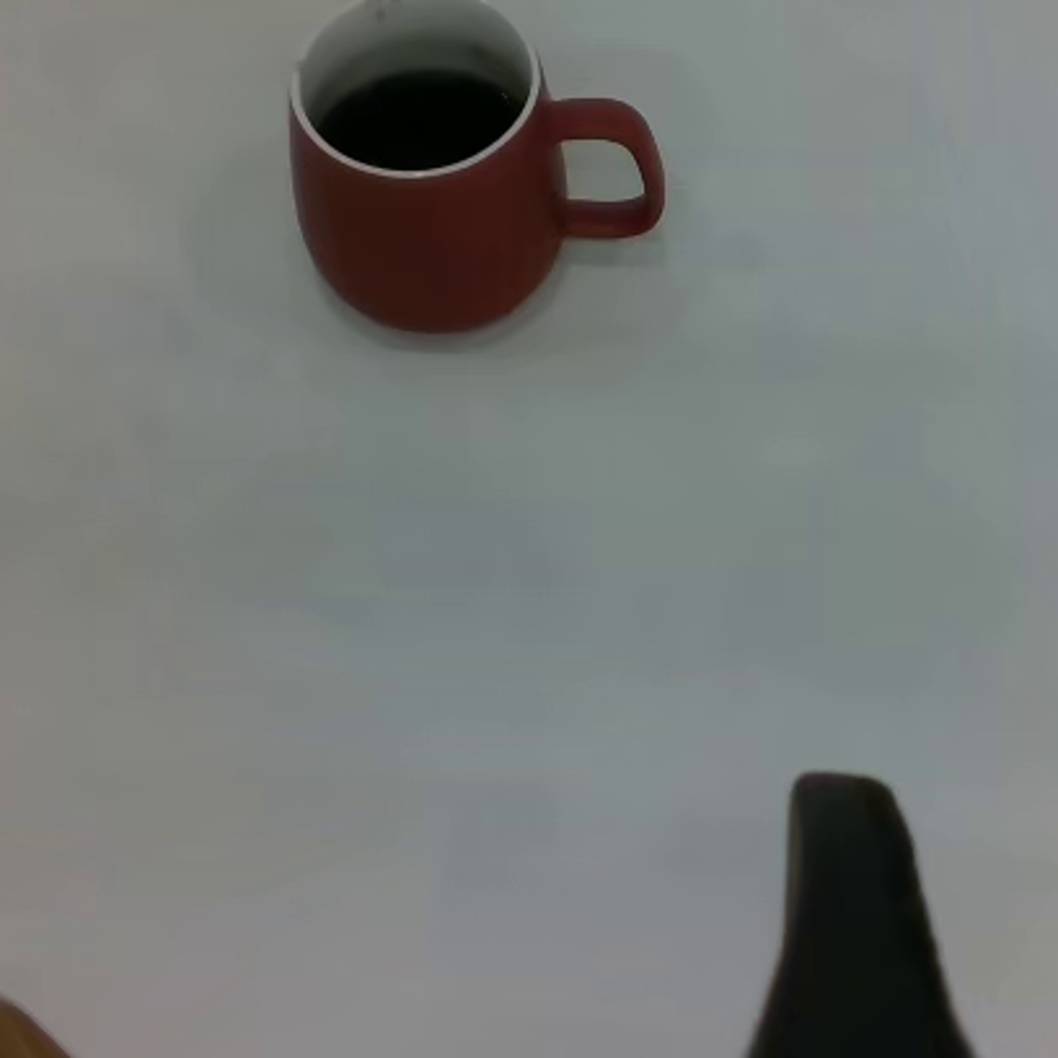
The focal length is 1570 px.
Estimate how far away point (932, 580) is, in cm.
51.8
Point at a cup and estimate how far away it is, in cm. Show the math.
Location: (433, 192)
Endpoints: (364, 0), (537, 288)
Span in the image = √((537 − 364)² + (288 − 0)²) = 336 px
Real span ≈ 11.2 cm
Distance from the camera = focal length × real span ÷ span in the image = 1570 × 11.2 ÷ 336 = 52.3 cm
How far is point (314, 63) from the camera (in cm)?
51.4
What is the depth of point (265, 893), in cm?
46.0
